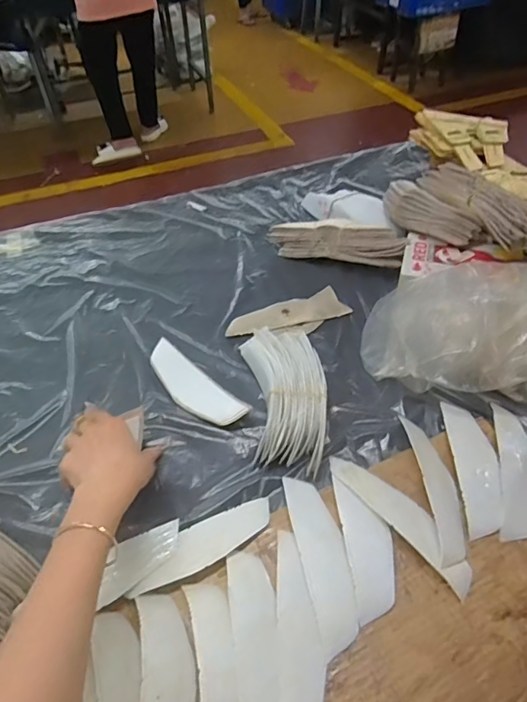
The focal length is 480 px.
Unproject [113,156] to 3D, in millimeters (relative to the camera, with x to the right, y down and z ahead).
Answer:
(-771, -997, 2457)

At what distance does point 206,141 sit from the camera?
8.618 feet

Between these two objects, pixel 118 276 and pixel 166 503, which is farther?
pixel 118 276

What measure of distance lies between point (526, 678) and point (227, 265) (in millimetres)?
609

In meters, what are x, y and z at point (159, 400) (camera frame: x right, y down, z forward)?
(-0.126, 0.060, 0.579)

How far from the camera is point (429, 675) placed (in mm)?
386

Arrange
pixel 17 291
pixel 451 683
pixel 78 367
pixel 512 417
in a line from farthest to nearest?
pixel 17 291, pixel 78 367, pixel 512 417, pixel 451 683

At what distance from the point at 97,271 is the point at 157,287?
0.115 meters

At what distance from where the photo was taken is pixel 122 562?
447mm

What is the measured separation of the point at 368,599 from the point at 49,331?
1.734ft

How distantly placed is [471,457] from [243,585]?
268 millimetres

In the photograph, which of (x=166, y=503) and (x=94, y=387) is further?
(x=94, y=387)

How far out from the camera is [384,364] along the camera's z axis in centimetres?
59.4

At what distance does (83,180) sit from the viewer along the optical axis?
2408 mm

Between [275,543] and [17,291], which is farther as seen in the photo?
[17,291]

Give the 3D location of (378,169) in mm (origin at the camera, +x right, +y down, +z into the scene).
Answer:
(228, -361, 954)

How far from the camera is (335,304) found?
69.3cm

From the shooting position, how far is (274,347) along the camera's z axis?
0.576 m

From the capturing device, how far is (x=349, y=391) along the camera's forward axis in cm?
58.9

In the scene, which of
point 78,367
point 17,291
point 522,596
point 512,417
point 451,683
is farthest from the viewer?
point 17,291

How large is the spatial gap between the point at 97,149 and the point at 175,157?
39.6cm

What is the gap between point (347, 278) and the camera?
0.731 m

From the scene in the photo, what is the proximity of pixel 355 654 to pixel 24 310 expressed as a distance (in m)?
0.609
